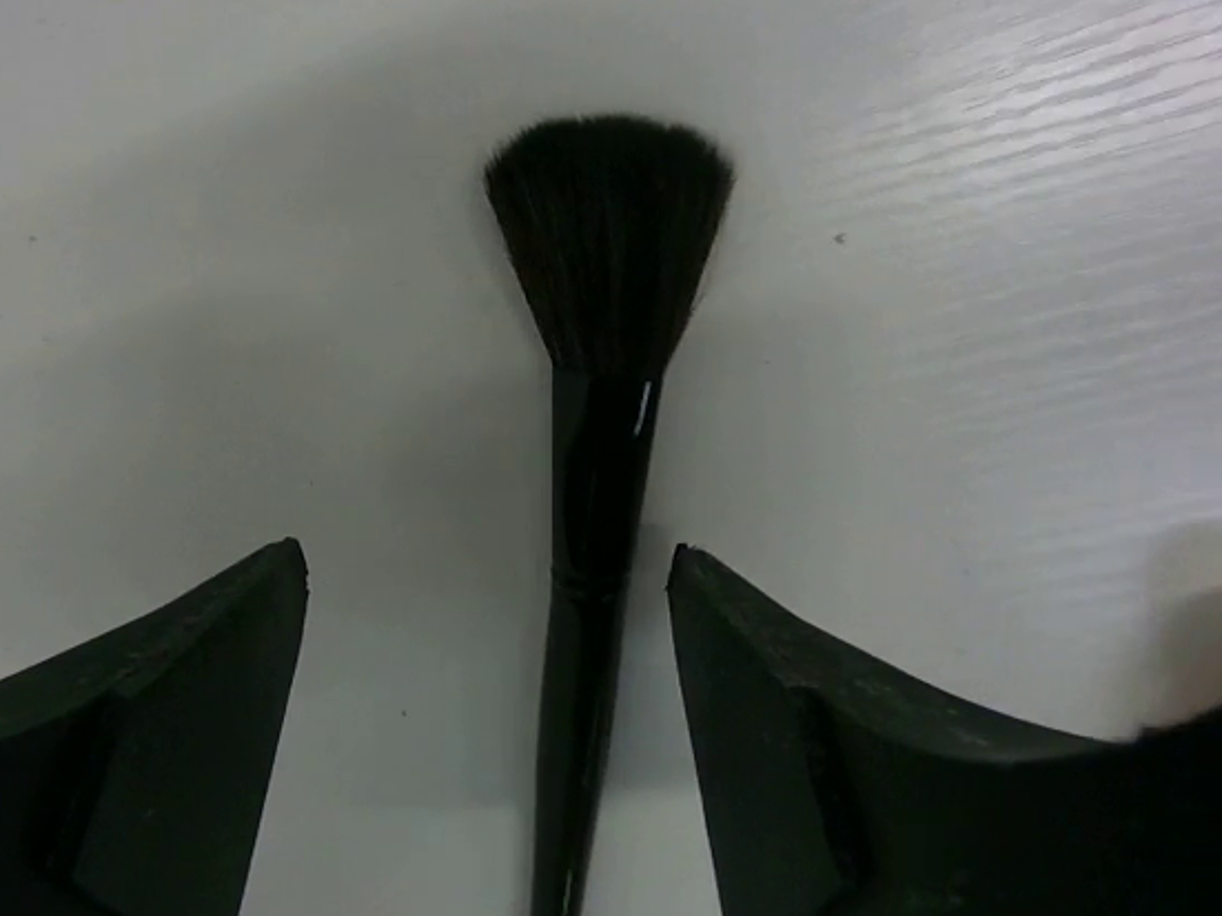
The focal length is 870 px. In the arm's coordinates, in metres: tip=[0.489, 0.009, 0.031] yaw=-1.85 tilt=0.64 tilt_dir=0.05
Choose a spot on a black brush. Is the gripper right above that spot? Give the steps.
Black brush: at (608, 202)
Spot straight below the gripper: (510, 527)
Error right in the picture ≈ 0.020 m
Error up in the picture ≈ 0.059 m
Picture right, in the arm's axes = (cos(yaw), sin(yaw)) = (cos(-1.85), sin(-1.85)) = (-0.276, -0.961)
Picture up, in the arm's axes = (-sin(yaw), cos(yaw)) = (0.961, -0.276)
Move = error right × picture right + error up × picture up = 0.020 × (-0.276, -0.961) + 0.059 × (0.961, -0.276) = (0.051, -0.036) m
Goal = tip + move = (0.489, 0.009) + (0.051, -0.036) = (0.540, -0.027) m
Length of the move = √(0.051² + (-0.036)²) = 0.062 m
Lined up (within 0.02 m)? 0.062 ≥ 0.02, so no
